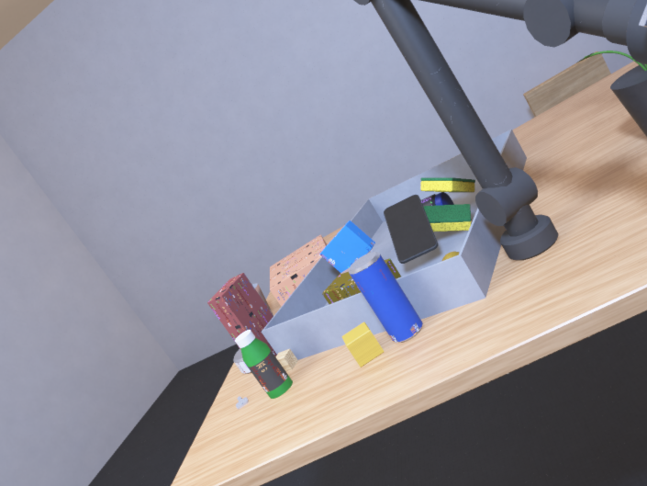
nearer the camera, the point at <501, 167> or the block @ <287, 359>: The point at <501, 167>
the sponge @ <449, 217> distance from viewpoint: 112.8 cm
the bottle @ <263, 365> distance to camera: 94.7 cm
